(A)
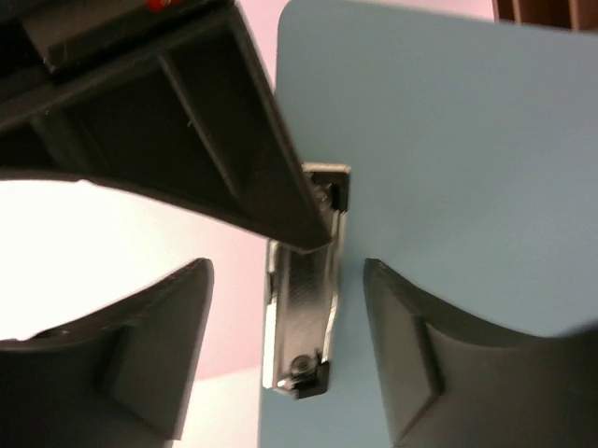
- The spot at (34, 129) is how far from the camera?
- around 9.7 centimetres
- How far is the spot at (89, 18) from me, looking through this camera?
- around 8.6 centimetres
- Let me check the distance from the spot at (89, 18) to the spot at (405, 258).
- around 14.1 centimetres
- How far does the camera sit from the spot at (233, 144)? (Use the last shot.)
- around 11.7 centimetres
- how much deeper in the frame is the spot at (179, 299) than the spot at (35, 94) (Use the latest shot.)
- around 3.2 centimetres
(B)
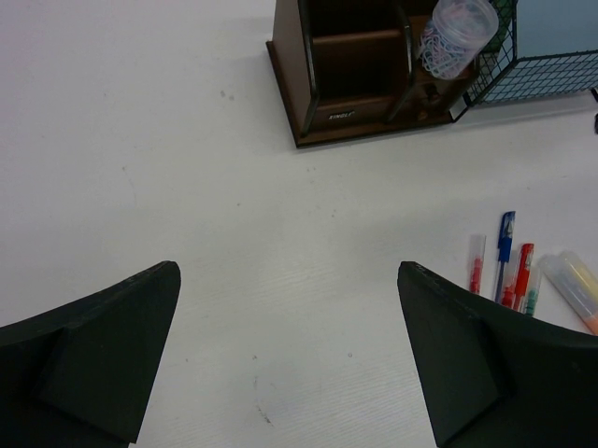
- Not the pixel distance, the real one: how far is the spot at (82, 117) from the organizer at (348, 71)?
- around 28.7 centimetres
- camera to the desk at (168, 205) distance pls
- around 37.2 centimetres
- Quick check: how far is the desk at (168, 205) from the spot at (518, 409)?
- around 35.6 centimetres
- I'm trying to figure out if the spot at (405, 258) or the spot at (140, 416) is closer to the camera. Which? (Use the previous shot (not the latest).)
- the spot at (140, 416)
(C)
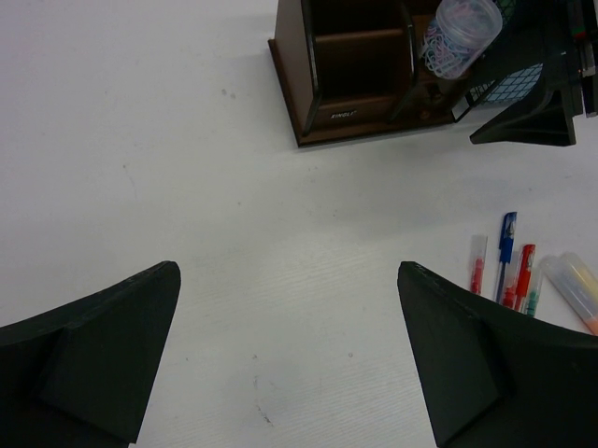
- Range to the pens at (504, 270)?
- around 40.5 centimetres
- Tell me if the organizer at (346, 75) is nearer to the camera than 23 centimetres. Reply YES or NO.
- NO
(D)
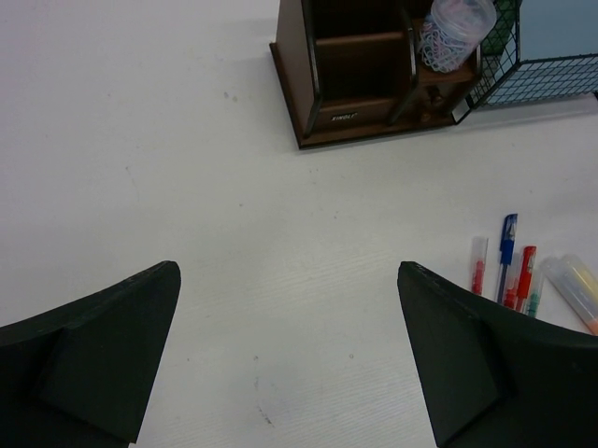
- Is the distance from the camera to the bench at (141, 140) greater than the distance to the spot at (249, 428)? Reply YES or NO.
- YES
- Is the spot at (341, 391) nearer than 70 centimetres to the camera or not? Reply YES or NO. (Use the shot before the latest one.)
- YES
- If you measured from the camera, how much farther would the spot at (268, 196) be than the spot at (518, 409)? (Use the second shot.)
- around 32.3 centimetres
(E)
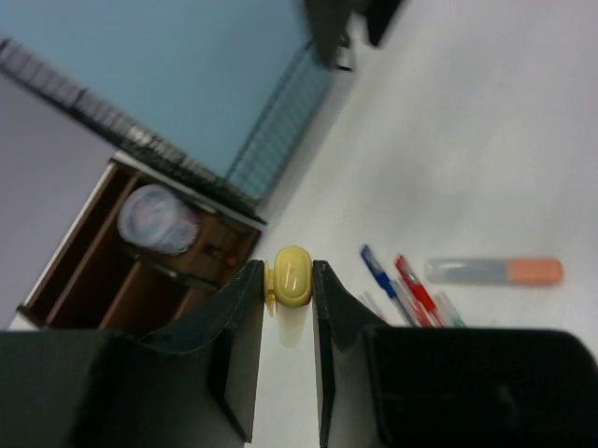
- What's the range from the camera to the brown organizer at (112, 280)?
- around 39.5 centimetres
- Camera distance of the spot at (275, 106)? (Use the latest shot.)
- around 41.3 centimetres
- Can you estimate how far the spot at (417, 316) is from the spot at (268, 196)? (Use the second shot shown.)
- around 28.3 centimetres
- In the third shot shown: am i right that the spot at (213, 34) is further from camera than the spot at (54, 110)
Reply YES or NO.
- YES
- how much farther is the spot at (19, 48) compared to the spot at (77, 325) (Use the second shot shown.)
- around 31.3 centimetres
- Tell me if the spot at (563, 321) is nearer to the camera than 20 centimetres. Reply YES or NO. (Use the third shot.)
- NO
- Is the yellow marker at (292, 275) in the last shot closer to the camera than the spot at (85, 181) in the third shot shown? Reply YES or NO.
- YES
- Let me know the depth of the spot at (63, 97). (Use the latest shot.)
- around 36.2 centimetres
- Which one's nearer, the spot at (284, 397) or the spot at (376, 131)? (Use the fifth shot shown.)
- the spot at (284, 397)
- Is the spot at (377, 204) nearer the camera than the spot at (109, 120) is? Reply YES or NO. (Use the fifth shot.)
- NO
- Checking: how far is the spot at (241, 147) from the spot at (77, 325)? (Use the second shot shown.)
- around 34.0 centimetres
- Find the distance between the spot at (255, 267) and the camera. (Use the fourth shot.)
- around 36.7 centimetres
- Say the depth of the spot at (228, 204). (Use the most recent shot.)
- around 42.7 centimetres
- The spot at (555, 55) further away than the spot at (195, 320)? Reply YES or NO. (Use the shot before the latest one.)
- YES
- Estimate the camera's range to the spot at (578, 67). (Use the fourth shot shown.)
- around 39.4 centimetres
